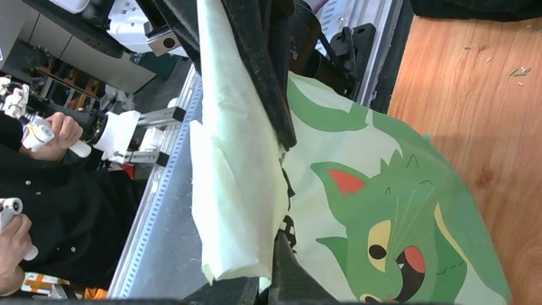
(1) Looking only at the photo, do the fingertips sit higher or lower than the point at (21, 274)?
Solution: higher
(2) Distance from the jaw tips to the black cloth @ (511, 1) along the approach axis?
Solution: about 224 mm
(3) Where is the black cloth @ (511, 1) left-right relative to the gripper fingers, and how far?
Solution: 191 mm to the right
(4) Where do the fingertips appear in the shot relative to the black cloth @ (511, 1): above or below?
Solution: below
